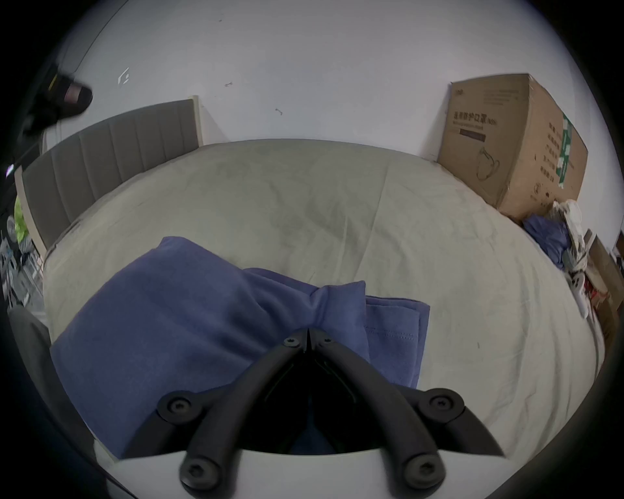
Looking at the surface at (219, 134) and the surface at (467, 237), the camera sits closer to the surface at (467, 237).
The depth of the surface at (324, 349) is 7.8 centimeters.
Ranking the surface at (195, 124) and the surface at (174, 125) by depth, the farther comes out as the surface at (195, 124).
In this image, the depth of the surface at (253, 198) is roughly 28.7 centimeters.
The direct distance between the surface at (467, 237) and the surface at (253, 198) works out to 35.9 centimeters.
